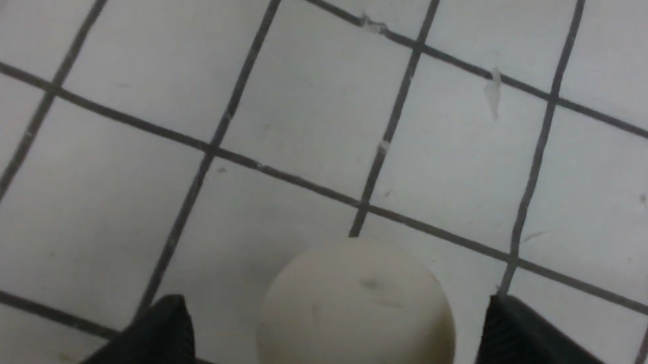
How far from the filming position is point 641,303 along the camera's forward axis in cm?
16.5

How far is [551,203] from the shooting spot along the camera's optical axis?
0.168m

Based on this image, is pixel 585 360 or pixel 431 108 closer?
pixel 585 360

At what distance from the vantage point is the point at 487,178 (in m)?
0.168

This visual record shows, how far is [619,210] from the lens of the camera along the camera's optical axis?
0.560 ft

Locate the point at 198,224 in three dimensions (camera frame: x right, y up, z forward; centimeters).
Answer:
(-3.2, -1.1, 15.4)

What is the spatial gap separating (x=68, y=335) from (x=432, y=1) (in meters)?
0.135

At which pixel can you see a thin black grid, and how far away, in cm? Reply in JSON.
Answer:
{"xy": [249, 61], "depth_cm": 16.7}

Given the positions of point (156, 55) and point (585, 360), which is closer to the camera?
point (585, 360)

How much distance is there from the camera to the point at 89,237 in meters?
0.149

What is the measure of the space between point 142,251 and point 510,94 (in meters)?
0.111

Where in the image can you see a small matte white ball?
(356, 331)

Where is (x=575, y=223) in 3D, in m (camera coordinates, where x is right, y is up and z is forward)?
(0.070, -0.012, 0.168)

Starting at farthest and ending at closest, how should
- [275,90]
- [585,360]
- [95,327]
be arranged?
1. [275,90]
2. [95,327]
3. [585,360]

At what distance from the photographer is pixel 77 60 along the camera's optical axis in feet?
0.527

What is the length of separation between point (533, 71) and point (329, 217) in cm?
7.7

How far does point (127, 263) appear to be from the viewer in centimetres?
14.9

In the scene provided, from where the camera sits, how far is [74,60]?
0.526 ft

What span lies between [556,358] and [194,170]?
0.101m
